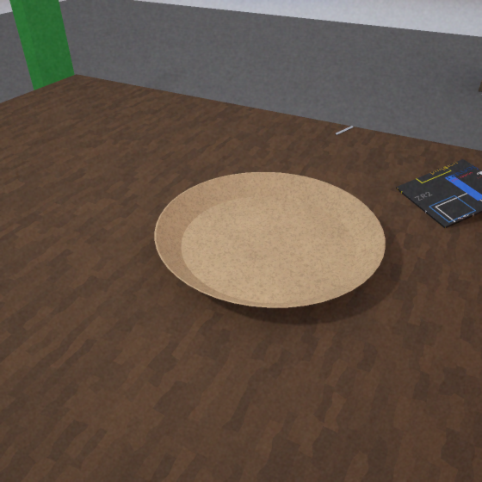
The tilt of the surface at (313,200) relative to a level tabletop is 37 deg.
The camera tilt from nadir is 53 deg.
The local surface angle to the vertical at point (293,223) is 90 deg.
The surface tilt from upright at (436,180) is 76 deg.
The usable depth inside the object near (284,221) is 22 millimeters.
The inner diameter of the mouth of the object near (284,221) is 261 millimeters.
